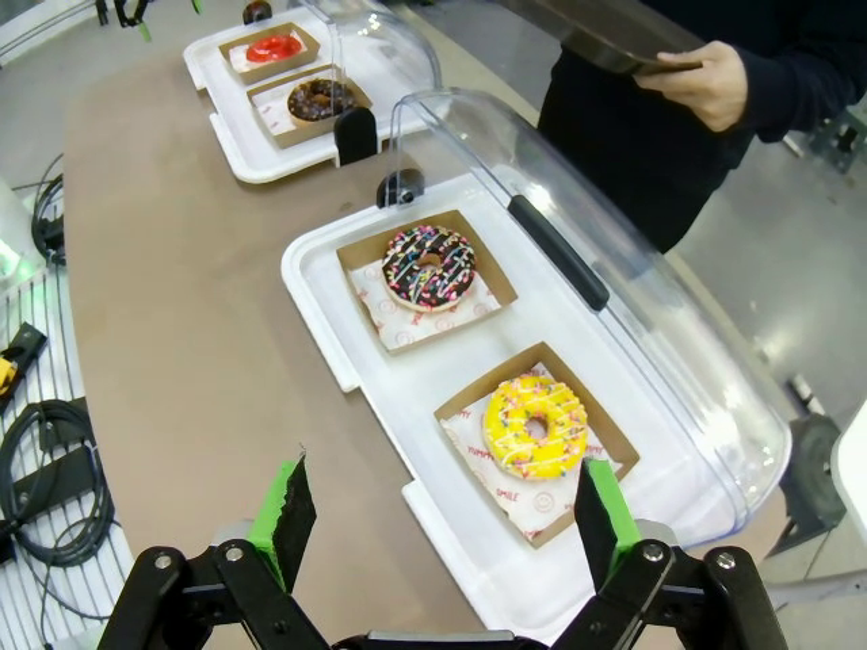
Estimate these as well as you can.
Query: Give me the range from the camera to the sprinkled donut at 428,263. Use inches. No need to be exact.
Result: 19
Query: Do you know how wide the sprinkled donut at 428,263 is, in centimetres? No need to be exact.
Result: 9
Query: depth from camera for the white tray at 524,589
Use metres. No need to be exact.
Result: 0.37
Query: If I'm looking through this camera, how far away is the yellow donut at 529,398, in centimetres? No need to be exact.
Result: 42
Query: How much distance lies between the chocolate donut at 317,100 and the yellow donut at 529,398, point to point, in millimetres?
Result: 483
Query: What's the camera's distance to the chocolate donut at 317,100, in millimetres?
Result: 606
